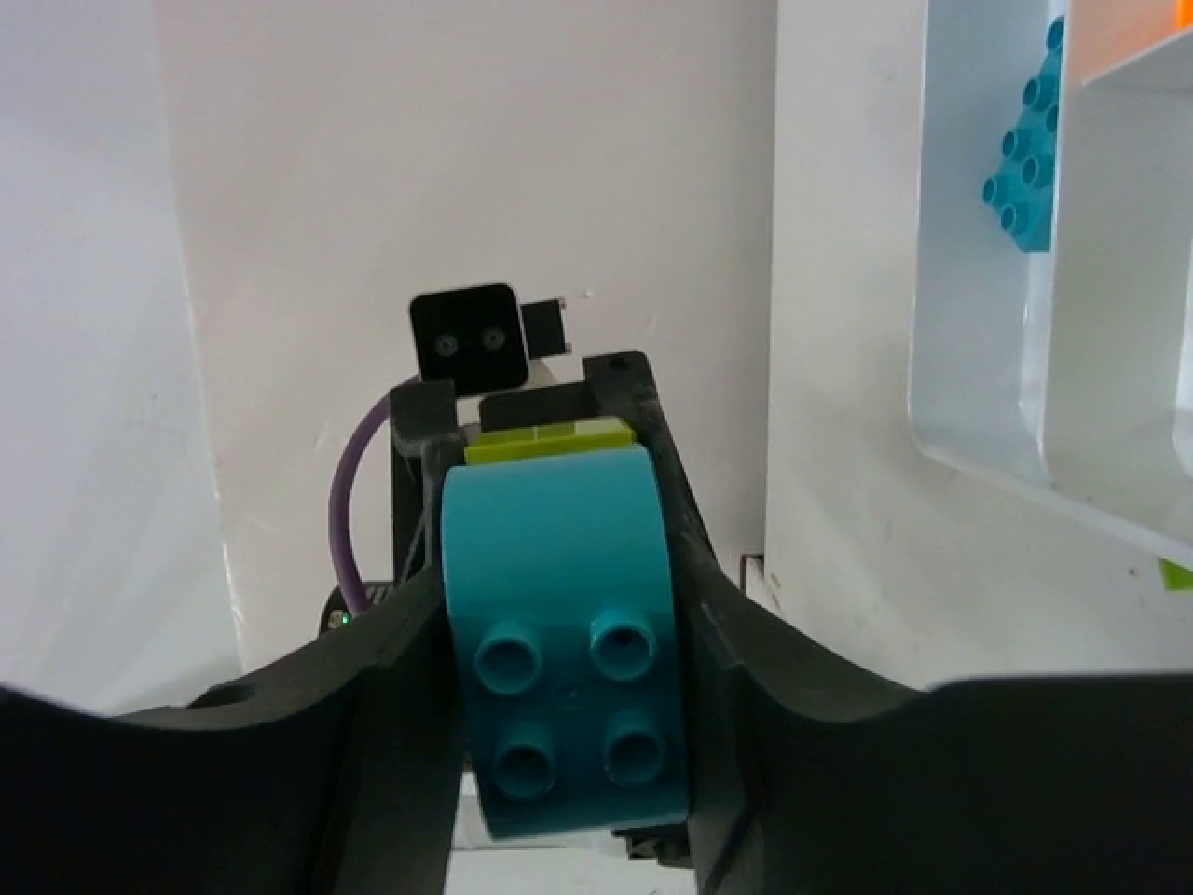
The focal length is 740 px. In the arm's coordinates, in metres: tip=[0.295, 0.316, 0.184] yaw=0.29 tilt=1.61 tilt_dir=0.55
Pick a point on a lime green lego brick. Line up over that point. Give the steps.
Lime green lego brick: at (603, 433)
Spot straight below the gripper: (1171, 560)
Error right in the image: about 0.019 m (measured in the arm's xy plane; from this camera angle, the point appears left of the landing spot)
Error up in the image: about -0.014 m (measured in the arm's xy plane; from this camera angle, the point appears above the landing spot)
Image right, in the arm's axes = (cos(yaw), sin(yaw)) = (cos(0.29), sin(0.29)) = (0.958, 0.286)
Image up, in the arm's axes = (-sin(yaw), cos(yaw)) = (-0.286, 0.958)
Move = error right * image right + error up * image up = 0.019 * (0.958, 0.286) + (-0.014) * (-0.286, 0.958) = (0.022, -0.008) m
Goal = tip + move = (0.295, 0.316) + (0.022, -0.008) = (0.317, 0.308) m
Length of the move = sqrt(0.022^2 + (-0.008)^2) = 0.023 m
Already lined up (within 0.02 m)? 0.023 >= 0.02, so no
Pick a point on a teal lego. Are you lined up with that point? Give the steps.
Teal lego: at (556, 567)
Spot straight below the gripper: (1171, 560)
Error right in the image: about -0.017 m
Error up in the image: about -0.042 m
Image right, in the arm's axes = (cos(yaw), sin(yaw)) = (cos(0.29), sin(0.29)) = (0.958, 0.286)
Image up, in the arm's axes = (-sin(yaw), cos(yaw)) = (-0.286, 0.958)
Move = error right * image right + error up * image up = -0.017 * (0.958, 0.286) + (-0.042) * (-0.286, 0.958) = (-0.004, -0.045) m
Goal = tip + move = (0.295, 0.316) + (-0.004, -0.045) = (0.291, 0.271) m
Length of the move = sqrt((-0.004)^2 + (-0.045)^2) = 0.045 m
Lined up (within 0.02 m)? 0.045 >= 0.02, so no
